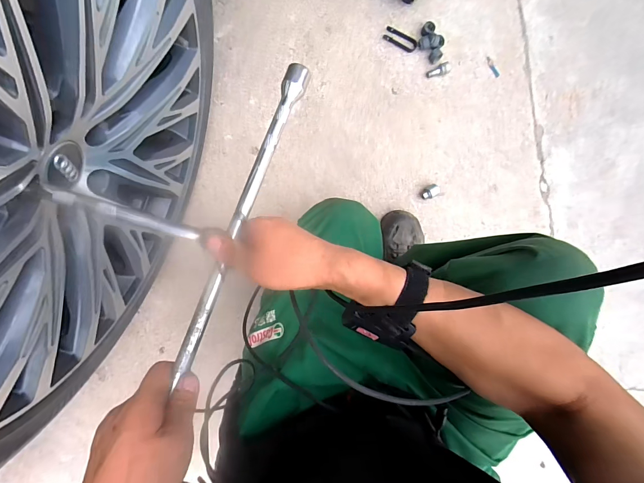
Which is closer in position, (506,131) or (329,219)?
(329,219)

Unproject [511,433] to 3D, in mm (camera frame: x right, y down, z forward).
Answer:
(221, 223, 379)

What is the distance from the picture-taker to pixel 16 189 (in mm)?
278

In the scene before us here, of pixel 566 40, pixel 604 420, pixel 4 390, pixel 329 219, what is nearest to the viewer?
pixel 604 420

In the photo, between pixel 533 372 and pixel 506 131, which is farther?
pixel 506 131

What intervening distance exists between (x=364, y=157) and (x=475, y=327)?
0.53 meters

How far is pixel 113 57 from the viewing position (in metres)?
0.35

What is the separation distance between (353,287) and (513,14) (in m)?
0.81

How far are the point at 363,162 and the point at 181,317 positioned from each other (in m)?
0.54

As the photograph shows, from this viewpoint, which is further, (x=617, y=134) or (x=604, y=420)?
(x=617, y=134)

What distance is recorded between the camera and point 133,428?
0.818 ft

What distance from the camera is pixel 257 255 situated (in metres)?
0.30

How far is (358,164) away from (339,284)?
1.615 ft

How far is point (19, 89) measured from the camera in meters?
0.24

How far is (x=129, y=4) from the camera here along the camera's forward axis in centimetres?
33.7

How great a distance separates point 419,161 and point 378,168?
0.10m

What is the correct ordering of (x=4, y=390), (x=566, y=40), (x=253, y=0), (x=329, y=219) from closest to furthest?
(x=4, y=390) → (x=329, y=219) → (x=253, y=0) → (x=566, y=40)

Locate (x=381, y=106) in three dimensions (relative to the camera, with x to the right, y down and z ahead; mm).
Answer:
(131, -299, 720)

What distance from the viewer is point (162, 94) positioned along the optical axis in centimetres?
45.2

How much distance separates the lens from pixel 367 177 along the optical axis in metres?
0.73

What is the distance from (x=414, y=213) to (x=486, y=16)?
45.5 cm

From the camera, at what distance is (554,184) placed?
78.4cm

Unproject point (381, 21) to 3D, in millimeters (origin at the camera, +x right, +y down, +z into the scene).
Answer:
(129, -473, 698)
